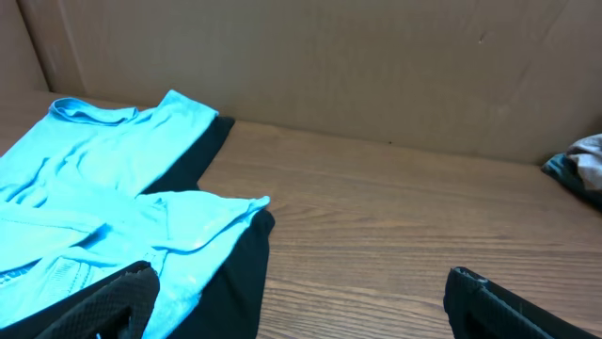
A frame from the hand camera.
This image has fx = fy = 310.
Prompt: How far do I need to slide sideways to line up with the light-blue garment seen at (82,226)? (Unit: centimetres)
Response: left 20.4

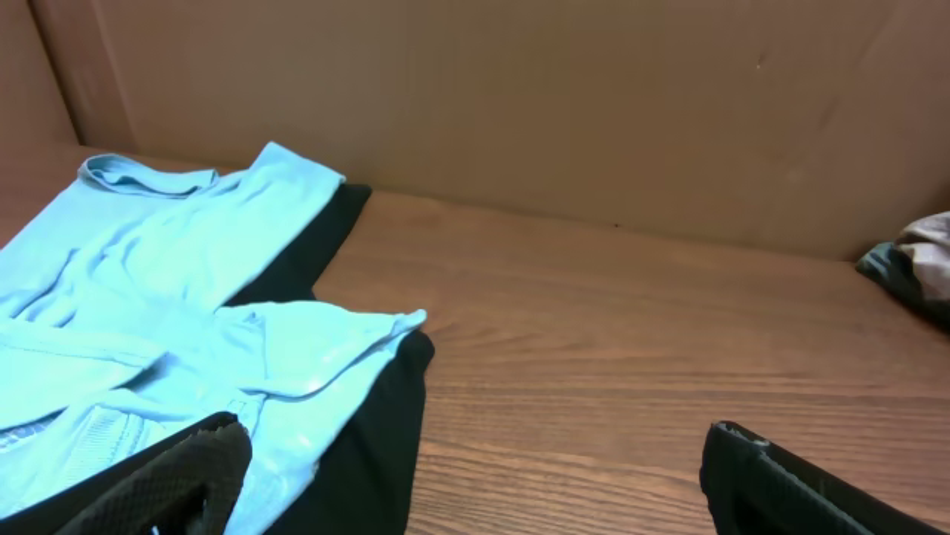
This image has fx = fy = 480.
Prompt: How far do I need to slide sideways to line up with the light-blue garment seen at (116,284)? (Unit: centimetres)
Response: left 26.8

